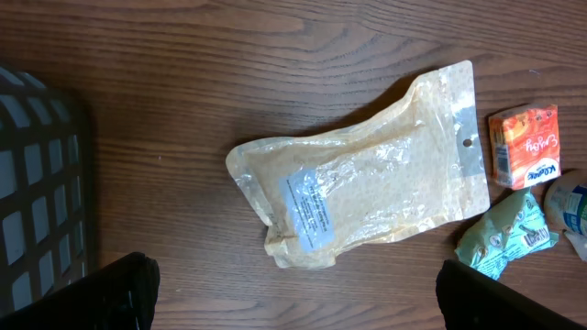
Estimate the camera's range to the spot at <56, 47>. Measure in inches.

9.5 in

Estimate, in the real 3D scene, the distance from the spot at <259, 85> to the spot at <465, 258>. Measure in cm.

26.7 cm

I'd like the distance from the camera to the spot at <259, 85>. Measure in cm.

26.7 cm

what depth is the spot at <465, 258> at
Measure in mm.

301 mm

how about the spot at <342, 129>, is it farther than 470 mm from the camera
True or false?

False

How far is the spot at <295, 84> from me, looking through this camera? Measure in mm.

271 mm

